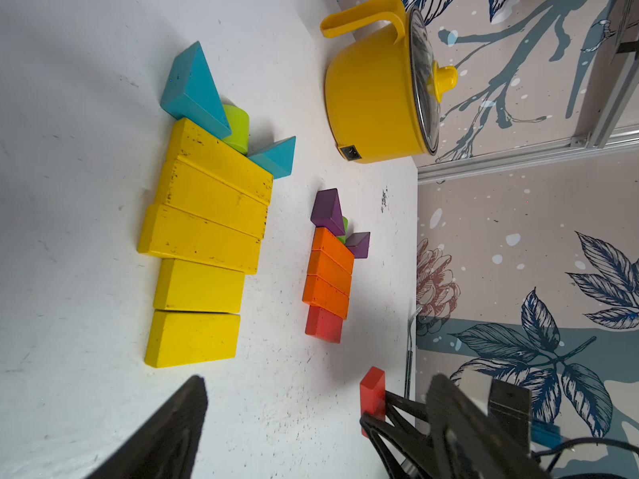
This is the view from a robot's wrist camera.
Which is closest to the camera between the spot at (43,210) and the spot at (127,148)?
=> The spot at (43,210)
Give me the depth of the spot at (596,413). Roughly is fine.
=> 22 inches
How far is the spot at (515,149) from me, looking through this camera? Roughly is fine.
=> 30 inches
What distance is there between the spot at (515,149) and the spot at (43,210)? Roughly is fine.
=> 38 inches
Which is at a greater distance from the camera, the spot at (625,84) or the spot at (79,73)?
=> The spot at (625,84)
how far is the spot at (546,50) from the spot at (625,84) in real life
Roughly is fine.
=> 6 inches
